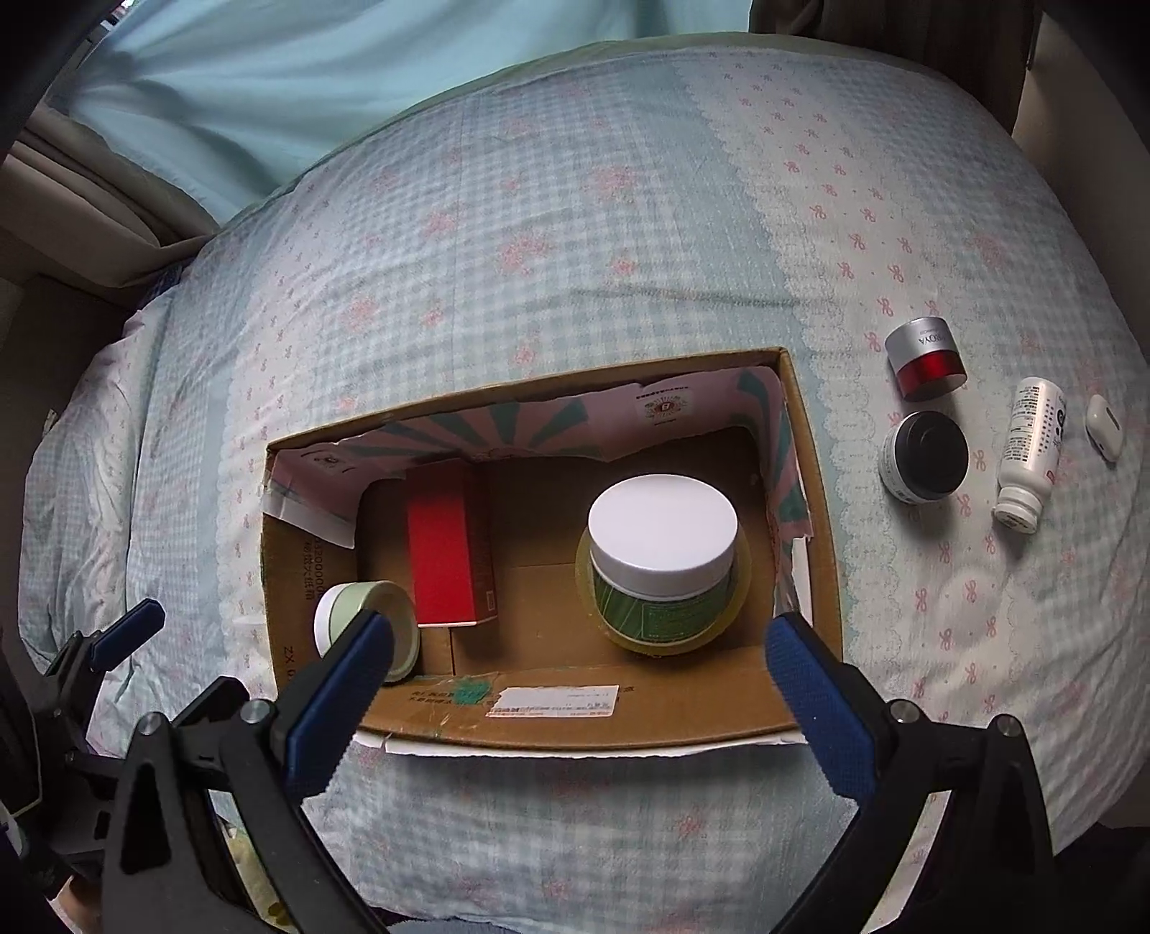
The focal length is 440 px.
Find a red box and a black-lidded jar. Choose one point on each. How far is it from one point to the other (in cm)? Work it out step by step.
Red box: at (453, 578), depth: about 25.5 cm
Black-lidded jar: at (924, 455), depth: about 19.3 cm
Gap in the image plane: about 28.2 cm
Depth gap = 25.5 - 19.3 = 6.2 cm
Total distance = sqrt(gap in the image plane^2 + depth gap^2) = sqrt(28.2^2 + 6.2^2) = 28.9 cm
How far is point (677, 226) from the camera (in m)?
0.29
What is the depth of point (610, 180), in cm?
31.6
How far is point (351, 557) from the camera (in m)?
0.30
